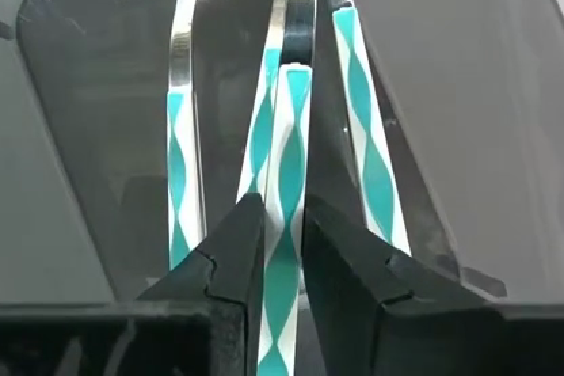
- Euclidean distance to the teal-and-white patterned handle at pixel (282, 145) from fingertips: 19 millimeters
